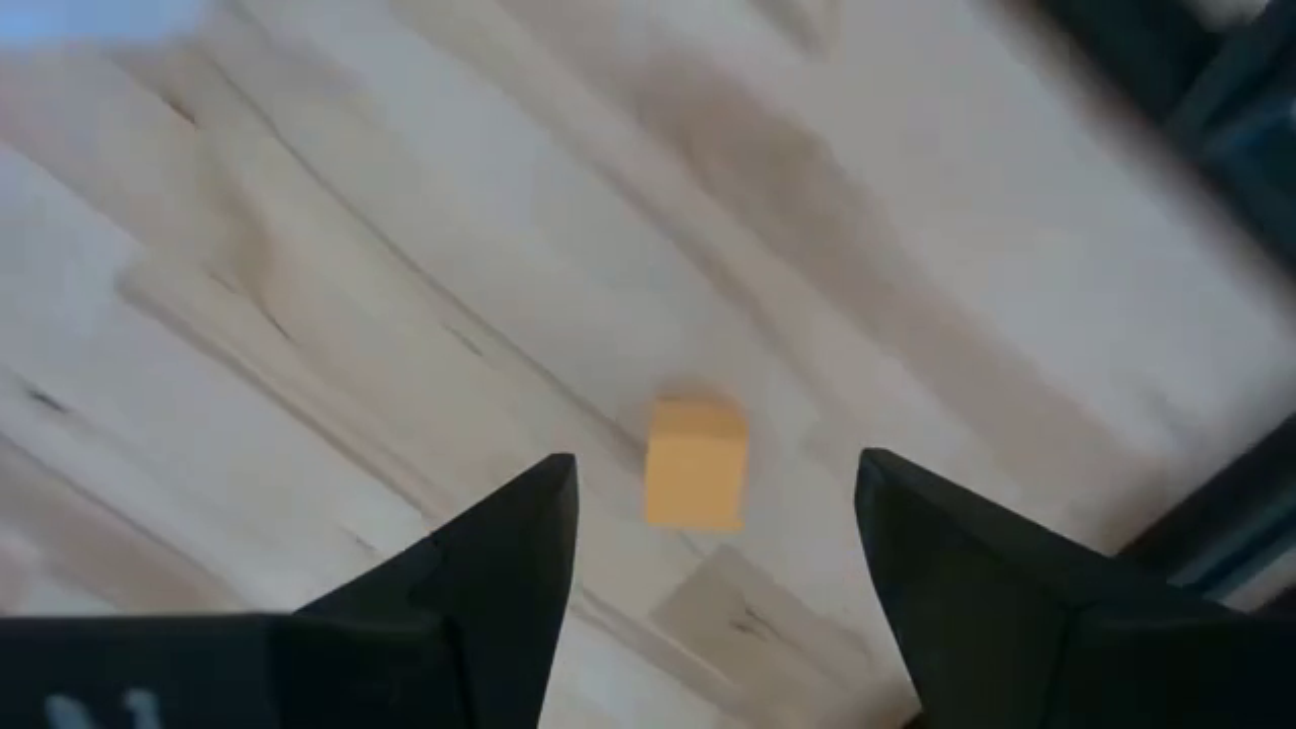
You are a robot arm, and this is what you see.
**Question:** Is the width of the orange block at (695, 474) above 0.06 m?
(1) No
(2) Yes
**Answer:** (1)

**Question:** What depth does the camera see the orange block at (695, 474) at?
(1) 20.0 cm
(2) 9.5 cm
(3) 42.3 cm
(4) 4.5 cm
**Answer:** (1)

